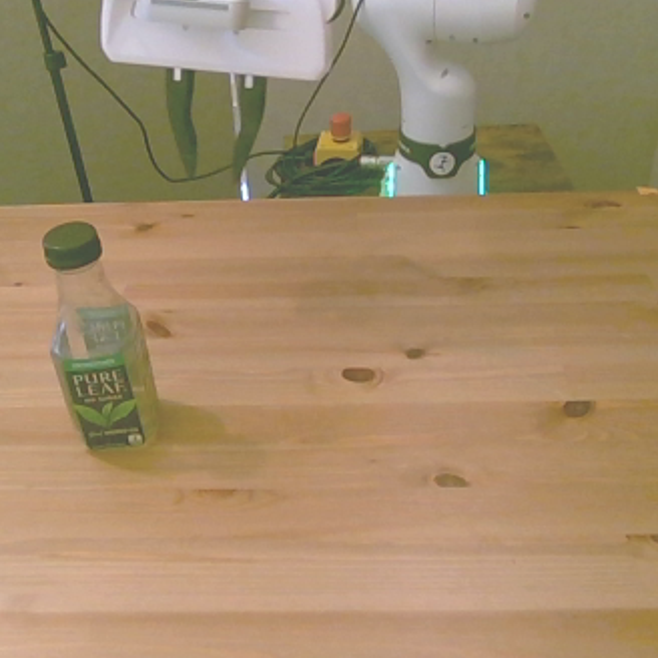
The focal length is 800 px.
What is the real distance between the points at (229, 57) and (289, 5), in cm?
6.8
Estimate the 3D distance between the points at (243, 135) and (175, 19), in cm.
11.3
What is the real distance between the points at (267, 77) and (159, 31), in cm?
10.0
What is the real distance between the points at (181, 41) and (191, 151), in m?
0.10
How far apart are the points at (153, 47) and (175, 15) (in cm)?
3.4
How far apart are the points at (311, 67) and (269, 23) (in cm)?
5.0
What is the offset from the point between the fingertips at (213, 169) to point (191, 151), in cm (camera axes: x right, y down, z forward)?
-2.1, -1.7, 0.4
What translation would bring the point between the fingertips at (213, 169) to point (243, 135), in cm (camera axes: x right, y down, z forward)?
3.0, -2.7, -2.8
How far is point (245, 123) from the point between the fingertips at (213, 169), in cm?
5.9
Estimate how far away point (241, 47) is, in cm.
67.0
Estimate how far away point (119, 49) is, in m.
0.69
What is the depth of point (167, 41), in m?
0.68
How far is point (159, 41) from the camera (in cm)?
68.1
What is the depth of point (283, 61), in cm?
66.7
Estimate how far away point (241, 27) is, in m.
0.66
